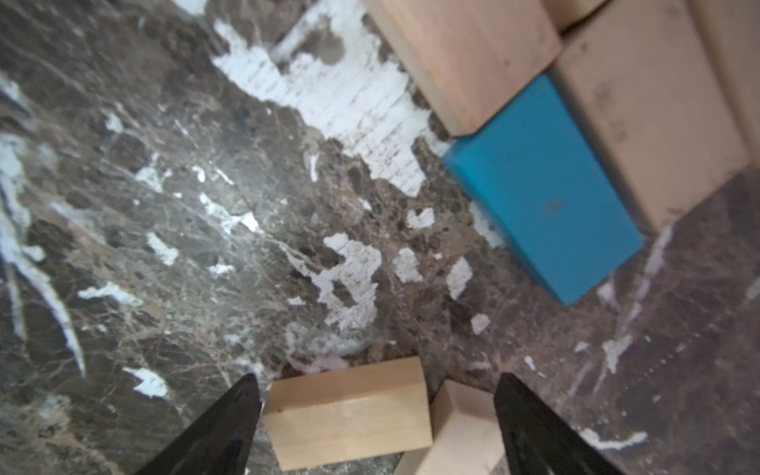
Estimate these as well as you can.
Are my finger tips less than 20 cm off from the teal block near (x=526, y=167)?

yes

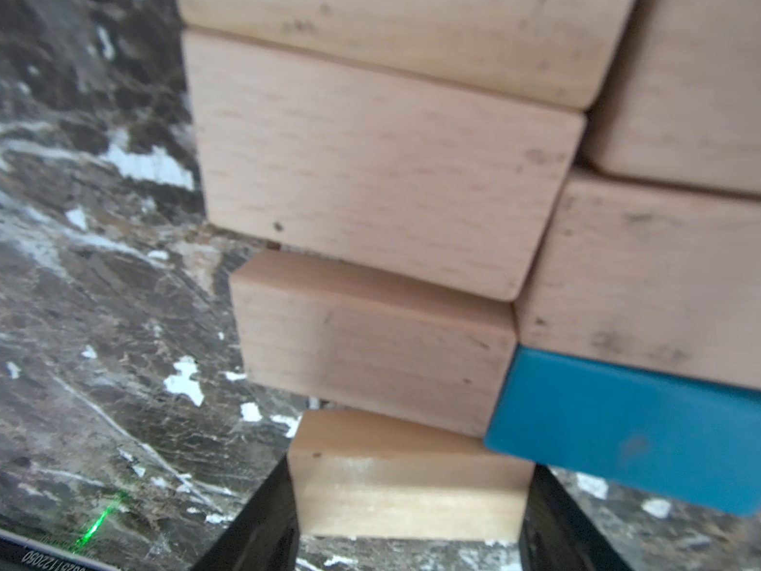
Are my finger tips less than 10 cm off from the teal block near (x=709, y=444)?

yes

